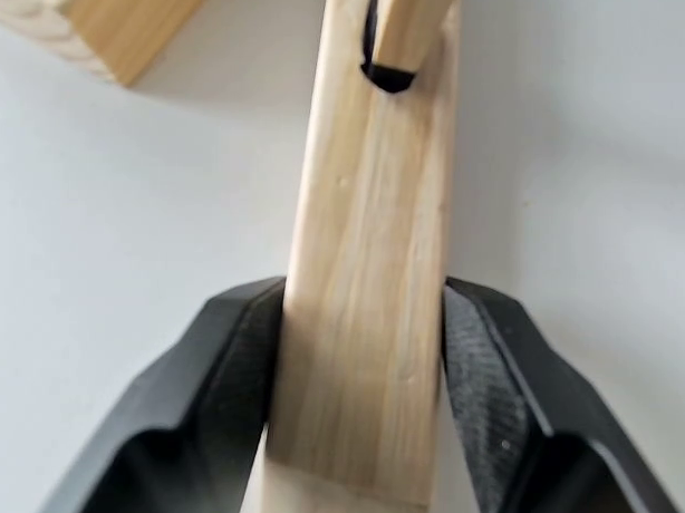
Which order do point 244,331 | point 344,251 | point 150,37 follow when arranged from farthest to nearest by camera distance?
point 150,37, point 344,251, point 244,331

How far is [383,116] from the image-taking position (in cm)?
9.2

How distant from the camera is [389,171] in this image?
89 millimetres

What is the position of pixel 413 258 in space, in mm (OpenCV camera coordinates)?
(18, 0, 84)

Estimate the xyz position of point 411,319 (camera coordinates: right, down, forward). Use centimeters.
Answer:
(1.7, 1.5, 8.0)

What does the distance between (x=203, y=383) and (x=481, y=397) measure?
0.051 meters

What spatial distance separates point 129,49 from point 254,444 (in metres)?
0.118

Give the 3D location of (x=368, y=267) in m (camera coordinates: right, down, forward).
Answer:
(0.007, 0.003, 0.084)

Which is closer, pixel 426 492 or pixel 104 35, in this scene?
pixel 426 492

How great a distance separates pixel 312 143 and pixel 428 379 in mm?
67

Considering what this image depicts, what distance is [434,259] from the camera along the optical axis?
0.084 meters

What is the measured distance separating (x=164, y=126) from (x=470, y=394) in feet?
0.373

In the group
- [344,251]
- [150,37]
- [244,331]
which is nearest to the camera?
[244,331]

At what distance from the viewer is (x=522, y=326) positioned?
64mm

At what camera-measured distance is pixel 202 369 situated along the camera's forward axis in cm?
5.7

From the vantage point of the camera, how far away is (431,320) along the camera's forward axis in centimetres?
8.0

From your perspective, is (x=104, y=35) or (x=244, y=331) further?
(x=104, y=35)

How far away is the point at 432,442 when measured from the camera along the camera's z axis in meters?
0.075

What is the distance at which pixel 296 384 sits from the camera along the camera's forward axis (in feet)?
0.253

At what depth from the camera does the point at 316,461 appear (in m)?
0.073

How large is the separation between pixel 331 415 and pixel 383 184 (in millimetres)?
58

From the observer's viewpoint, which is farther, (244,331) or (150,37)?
(150,37)
